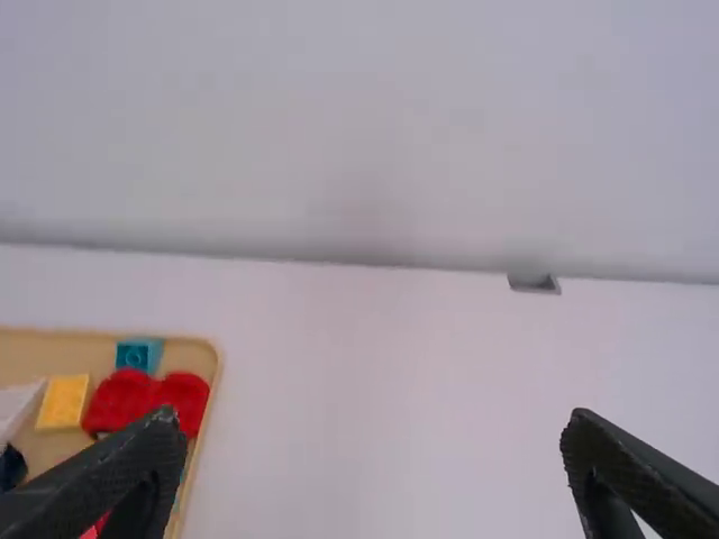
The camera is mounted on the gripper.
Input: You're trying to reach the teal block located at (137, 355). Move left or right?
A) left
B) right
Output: A
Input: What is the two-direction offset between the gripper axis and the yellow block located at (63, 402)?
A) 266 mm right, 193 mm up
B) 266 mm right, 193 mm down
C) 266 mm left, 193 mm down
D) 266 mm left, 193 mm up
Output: C
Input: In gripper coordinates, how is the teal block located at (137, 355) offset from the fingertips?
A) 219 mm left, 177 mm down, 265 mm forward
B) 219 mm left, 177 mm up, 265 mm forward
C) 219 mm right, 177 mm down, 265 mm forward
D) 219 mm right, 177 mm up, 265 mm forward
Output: A
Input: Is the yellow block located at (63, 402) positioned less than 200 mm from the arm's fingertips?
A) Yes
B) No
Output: B
